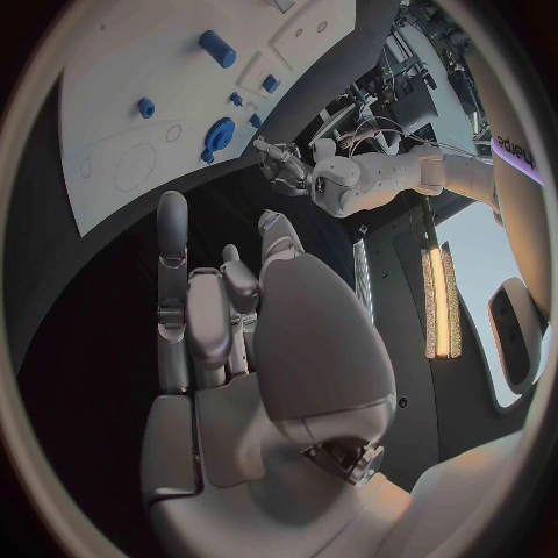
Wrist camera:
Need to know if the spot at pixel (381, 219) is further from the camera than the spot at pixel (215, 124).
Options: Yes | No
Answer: Yes
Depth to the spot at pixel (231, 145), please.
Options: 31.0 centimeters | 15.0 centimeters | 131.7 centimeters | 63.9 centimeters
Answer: 31.0 centimeters
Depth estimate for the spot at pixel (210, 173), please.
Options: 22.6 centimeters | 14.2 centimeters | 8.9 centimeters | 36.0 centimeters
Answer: 36.0 centimeters
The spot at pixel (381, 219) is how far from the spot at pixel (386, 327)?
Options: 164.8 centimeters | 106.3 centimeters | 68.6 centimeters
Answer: 164.8 centimeters
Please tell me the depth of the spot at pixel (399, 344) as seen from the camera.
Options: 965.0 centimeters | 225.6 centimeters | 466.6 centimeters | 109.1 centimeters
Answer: 109.1 centimeters
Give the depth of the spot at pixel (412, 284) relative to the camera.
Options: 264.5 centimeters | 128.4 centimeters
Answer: 128.4 centimeters
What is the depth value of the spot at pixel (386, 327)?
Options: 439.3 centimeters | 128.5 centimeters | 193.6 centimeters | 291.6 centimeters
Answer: 128.5 centimeters
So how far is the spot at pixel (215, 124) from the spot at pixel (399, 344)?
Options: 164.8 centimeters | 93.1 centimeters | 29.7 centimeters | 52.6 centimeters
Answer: 164.8 centimeters
